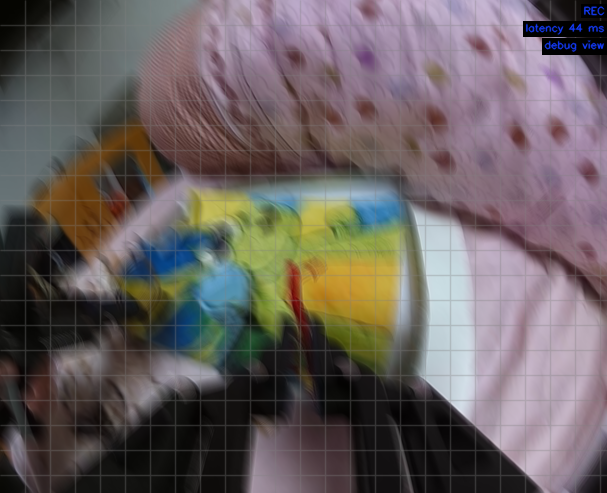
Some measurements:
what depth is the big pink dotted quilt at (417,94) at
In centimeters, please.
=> 14.0
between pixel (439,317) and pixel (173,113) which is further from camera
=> pixel (173,113)
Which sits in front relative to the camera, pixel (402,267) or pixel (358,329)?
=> pixel (358,329)
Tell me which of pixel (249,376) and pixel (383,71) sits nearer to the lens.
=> pixel (249,376)
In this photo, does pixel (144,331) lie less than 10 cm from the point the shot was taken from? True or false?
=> false
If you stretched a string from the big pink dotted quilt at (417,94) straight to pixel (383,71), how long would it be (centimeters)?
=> 3.6
